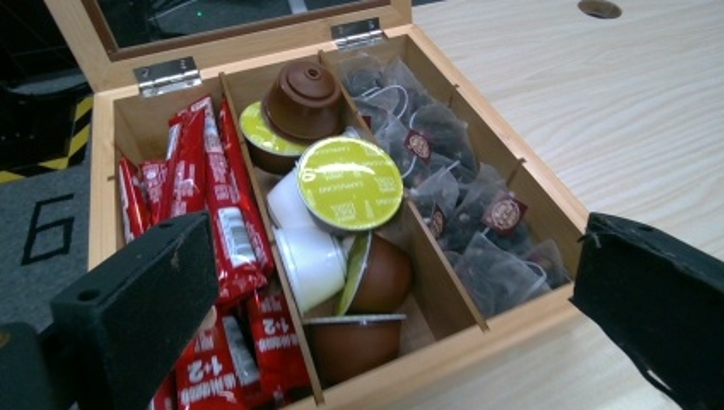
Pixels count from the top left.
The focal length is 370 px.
For the round yellow-green foil-topped coffee capsule at 347,175, the width is 5.2 centimetres.
